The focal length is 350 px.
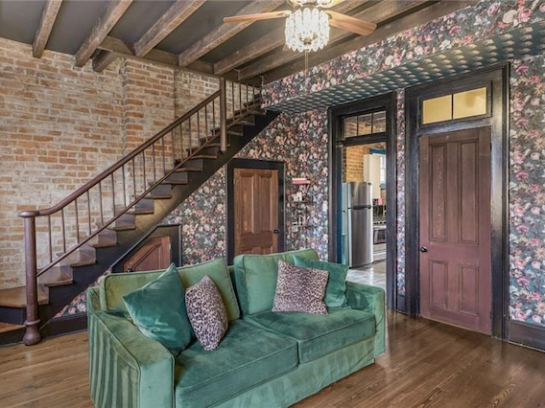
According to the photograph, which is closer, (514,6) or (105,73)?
(514,6)

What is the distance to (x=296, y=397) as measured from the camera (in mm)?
2473

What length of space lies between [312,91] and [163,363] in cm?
369

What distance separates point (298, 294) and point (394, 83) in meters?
2.77

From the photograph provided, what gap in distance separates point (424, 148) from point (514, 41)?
1409 millimetres

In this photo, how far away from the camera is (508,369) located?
2995mm

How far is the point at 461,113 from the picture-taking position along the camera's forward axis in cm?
390

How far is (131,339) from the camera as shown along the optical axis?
2019mm

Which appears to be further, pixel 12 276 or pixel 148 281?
pixel 12 276

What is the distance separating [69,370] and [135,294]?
1.34 m

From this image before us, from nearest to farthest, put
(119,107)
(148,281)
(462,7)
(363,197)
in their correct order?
(148,281)
(462,7)
(119,107)
(363,197)

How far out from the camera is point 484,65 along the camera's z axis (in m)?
3.60

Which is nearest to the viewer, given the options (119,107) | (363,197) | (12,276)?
(12,276)

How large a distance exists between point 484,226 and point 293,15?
9.84ft

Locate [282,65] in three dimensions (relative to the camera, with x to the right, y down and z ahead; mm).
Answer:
(139, -1945, 4890)

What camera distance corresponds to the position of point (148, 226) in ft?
13.8

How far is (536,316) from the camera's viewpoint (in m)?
3.40

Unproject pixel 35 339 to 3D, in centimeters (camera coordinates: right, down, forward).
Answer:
(-235, 134, 340)

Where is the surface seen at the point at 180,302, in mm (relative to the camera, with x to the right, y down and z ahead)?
(-631, 676, 2383)

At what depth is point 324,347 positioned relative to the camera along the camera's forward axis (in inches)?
104

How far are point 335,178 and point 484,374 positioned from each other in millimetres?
3210

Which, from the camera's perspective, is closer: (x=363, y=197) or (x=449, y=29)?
(x=449, y=29)

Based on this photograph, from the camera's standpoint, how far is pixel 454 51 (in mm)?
3205
